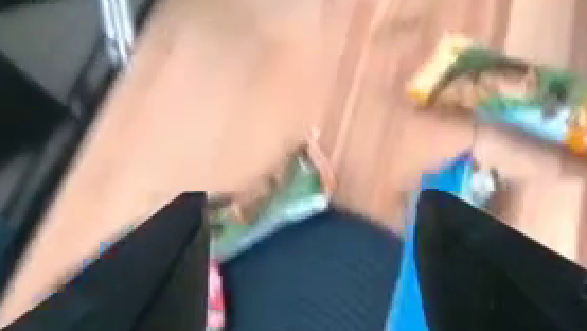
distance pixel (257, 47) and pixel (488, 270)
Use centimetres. Roughly 41.0 cm.
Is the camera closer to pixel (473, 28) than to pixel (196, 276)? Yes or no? No.
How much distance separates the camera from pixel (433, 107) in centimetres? Roughly 36.7 cm.
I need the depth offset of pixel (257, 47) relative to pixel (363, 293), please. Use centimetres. Roughly 15.2 cm.
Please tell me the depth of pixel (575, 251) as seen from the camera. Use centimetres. Roughly 29.0 cm.
